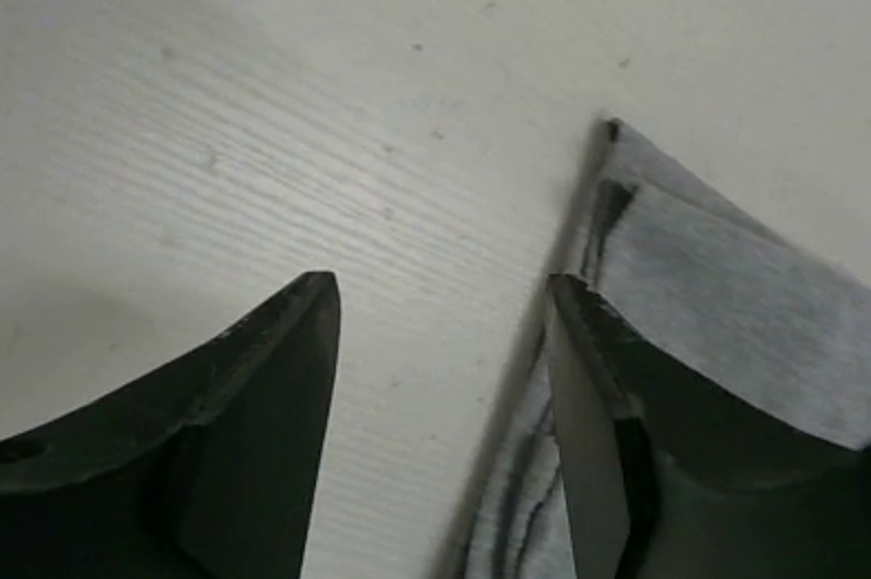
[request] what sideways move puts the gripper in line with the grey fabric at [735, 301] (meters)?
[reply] 0.092 to the right
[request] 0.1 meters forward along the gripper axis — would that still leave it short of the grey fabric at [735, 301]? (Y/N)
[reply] N
